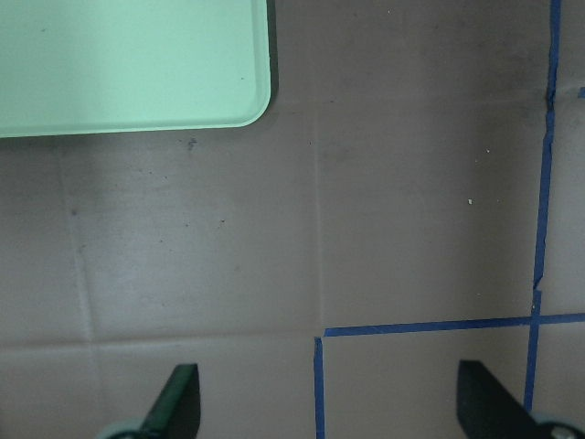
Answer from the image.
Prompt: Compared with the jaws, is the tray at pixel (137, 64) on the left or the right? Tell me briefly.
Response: Hmm, left.

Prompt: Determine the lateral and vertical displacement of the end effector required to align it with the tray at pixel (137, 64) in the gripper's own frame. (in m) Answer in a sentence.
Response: The gripper should go 0.160 m to the left and 0.178 m up.

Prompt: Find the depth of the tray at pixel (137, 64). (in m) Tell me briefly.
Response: 0.393 m or so.

